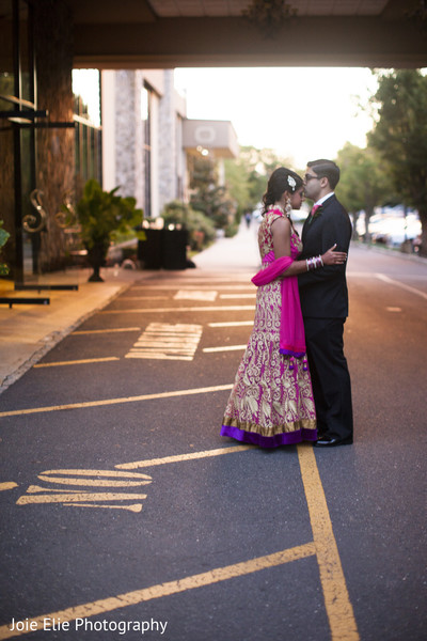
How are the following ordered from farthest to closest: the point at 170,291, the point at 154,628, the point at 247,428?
the point at 170,291 → the point at 247,428 → the point at 154,628

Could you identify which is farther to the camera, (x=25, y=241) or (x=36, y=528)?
(x=25, y=241)

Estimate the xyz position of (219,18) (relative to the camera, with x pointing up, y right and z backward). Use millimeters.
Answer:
(7035, 137, -17875)

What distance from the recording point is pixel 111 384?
7711 mm

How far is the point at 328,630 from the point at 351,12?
1663cm

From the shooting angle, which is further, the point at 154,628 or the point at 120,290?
the point at 120,290

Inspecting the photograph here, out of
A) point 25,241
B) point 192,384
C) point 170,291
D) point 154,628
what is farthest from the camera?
point 170,291

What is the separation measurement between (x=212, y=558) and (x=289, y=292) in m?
2.25

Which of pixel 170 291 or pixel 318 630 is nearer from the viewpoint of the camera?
pixel 318 630

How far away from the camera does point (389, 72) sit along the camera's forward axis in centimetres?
3081

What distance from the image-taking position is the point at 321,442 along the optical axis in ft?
18.4

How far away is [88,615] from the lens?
10.5 feet

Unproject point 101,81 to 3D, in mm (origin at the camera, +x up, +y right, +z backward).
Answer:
(7794, -3644, -25031)

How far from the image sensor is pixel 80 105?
22.4 m

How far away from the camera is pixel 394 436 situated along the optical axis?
592 cm

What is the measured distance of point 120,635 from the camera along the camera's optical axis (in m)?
3.08

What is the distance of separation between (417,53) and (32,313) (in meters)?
11.2

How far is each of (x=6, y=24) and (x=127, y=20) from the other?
15.4 feet

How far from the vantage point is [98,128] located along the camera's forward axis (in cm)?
2516

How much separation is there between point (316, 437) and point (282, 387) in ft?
1.66

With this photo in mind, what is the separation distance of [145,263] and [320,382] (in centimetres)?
1722

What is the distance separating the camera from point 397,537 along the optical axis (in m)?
4.04

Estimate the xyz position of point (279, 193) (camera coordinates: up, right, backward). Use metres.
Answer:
(0.89, 0.46, -5.41)
